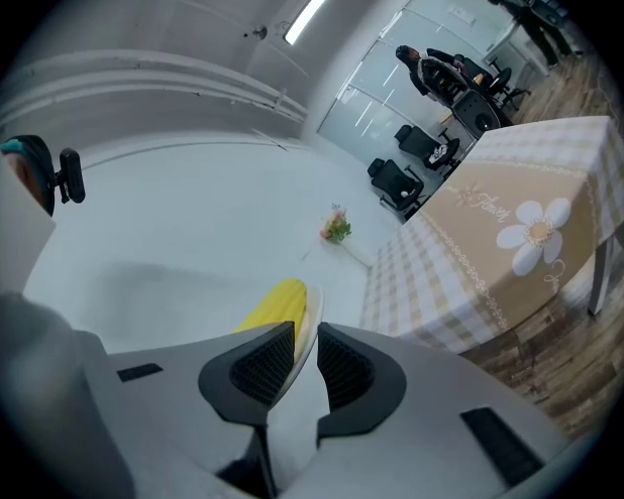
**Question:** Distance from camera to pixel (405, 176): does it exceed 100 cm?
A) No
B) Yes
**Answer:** B

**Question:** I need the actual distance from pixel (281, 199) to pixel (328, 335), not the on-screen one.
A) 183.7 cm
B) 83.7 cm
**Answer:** B

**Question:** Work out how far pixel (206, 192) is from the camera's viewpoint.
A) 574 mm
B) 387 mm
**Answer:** A

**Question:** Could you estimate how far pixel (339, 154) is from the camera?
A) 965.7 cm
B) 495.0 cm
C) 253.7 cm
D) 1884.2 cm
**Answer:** C

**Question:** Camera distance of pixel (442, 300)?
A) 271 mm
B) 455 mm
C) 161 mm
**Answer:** A

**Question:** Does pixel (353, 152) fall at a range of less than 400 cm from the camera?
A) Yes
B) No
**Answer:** A

